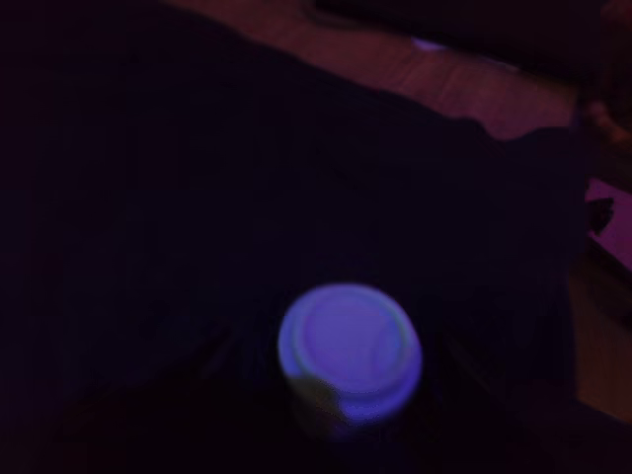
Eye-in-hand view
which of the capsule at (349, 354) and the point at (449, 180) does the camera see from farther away the point at (449, 180)
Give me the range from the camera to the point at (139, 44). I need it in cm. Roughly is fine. 25 cm
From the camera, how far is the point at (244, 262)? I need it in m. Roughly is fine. 0.17 m
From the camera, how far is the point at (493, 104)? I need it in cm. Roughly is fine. 28 cm
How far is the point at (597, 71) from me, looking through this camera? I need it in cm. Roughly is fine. 31 cm
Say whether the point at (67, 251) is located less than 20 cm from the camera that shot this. yes
